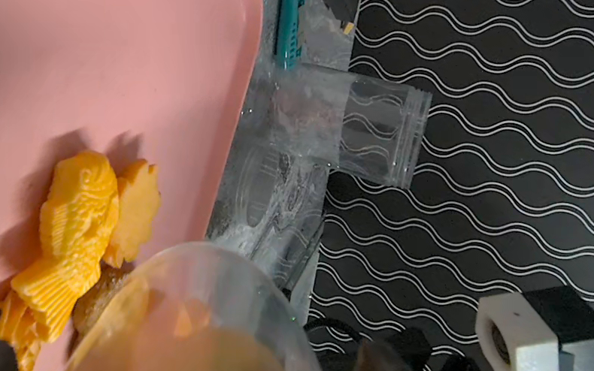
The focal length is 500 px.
Which one is more distant from the lens: the spot at pixel (263, 202) or the spot at pixel (71, 143)?
[A] the spot at pixel (263, 202)
[B] the spot at pixel (71, 143)
=> A
I want to know how far the spot at pixel (269, 13) is from the camera.
[A] 18.8 centimeters
[B] 67.2 centimeters
[C] 35.5 centimeters
[D] 127.1 centimeters
=> C
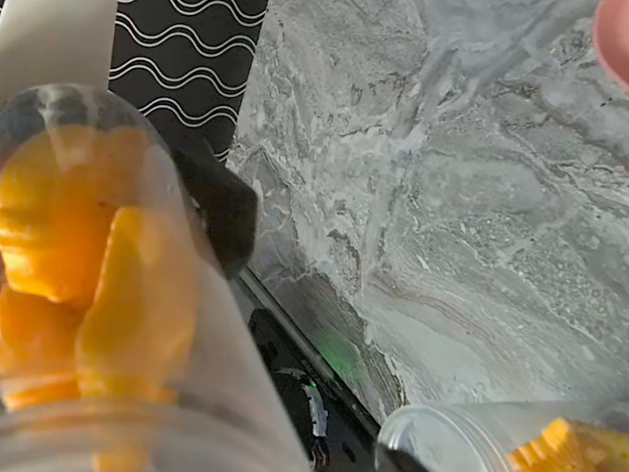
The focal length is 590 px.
Which one is more distant from the lens: the spot at pixel (442, 444) or the spot at pixel (482, 274)?
[A] the spot at pixel (482, 274)
[B] the spot at pixel (442, 444)
=> A
I want to know how far the spot at pixel (352, 218) is from the camera.
[A] 51.9 centimeters
[B] 35.6 centimeters
=> A
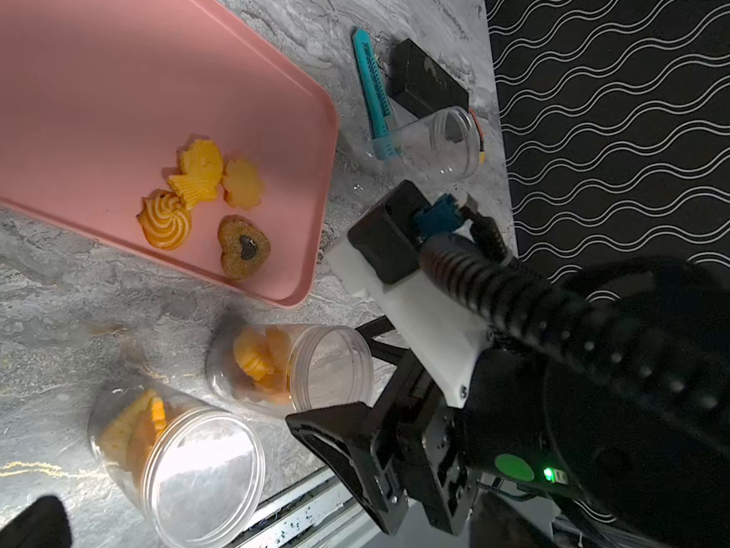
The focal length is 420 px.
Which one is more distant from the lens: the spot at pixel (238, 411) or the spot at pixel (373, 216)?
[A] the spot at pixel (373, 216)
[B] the spot at pixel (238, 411)
=> B
I want to know how far the spot at pixel (545, 72) is from the camera.
[A] 42.3 centimeters
[B] 145.1 centimeters
[C] 78.3 centimeters
=> C
